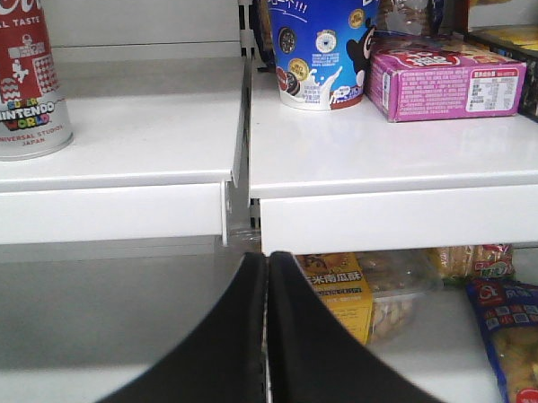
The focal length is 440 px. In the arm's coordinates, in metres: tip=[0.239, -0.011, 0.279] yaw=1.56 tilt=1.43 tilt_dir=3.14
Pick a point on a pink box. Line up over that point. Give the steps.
Pink box: at (448, 80)
Where the gripper would land: (271, 346)
Offset right in the picture ~ 0.119 m
Offset up in the picture ~ 0.191 m
Picture right, in the arm's axes = (cos(yaw), sin(yaw)) = (cos(1.56), sin(1.56)) = (0.011, 1.000)
Picture up, in the arm's axes = (-sin(yaw), cos(yaw)) = (-1.000, 0.011)
Move = offset right * picture right + offset up * picture up = 0.119 * (0.011, 1.000) + 0.191 * (-1.000, 0.011) = (-0.190, 0.121) m
Goal = tip + move = (0.239, -0.011) + (-0.190, 0.121) = (0.049, 0.110) m
Length of the move = sqrt((-0.190)**2 + 0.121**2) = 0.225 m
Already lined up (within 0.02 m)? 0.225 >= 0.02, so no
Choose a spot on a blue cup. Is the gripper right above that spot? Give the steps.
Blue cup: at (318, 35)
Where the gripper would land: (271, 346)
Offset right in the picture ~ 0.038 m
Offset up in the picture ~ 0.227 m
Picture right, in the arm's axes = (cos(yaw), sin(yaw)) = (cos(1.56), sin(1.56)) = (0.011, 1.000)
Picture up, in the arm's axes = (-sin(yaw), cos(yaw)) = (-1.000, 0.011)
Move = offset right * picture right + offset up * picture up = 0.038 * (0.011, 1.000) + 0.227 * (-1.000, 0.011) = (-0.227, 0.040) m
Goal = tip + move = (0.239, -0.011) + (-0.227, 0.040) = (0.012, 0.029) m
Length of the move = sqrt((-0.227)**2 + 0.040**2) = 0.230 m
Lined up (within 0.02 m)? 0.230 >= 0.02, so no
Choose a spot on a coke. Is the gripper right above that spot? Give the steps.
Coke: at (22, 72)
Where the gripper would land: (271, 346)
Offset right in the picture ~ -0.138 m
Offset up in the picture ~ 0.161 m
Picture right, in the arm's axes = (cos(yaw), sin(yaw)) = (cos(1.56), sin(1.56)) = (0.011, 1.000)
Picture up, in the arm's axes = (-sin(yaw), cos(yaw)) = (-1.000, 0.011)
Move = offset right * picture right + offset up * picture up = -0.138 * (0.011, 1.000) + 0.161 * (-1.000, 0.011) = (-0.163, -0.136) m
Goal = tip + move = (0.239, -0.011) + (-0.163, -0.136) = (0.076, -0.147) m
Length of the move = sqrt((-0.163)**2 + (-0.136)**2) = 0.212 m
Lined up (within 0.02 m)? 0.212 >= 0.02, so no
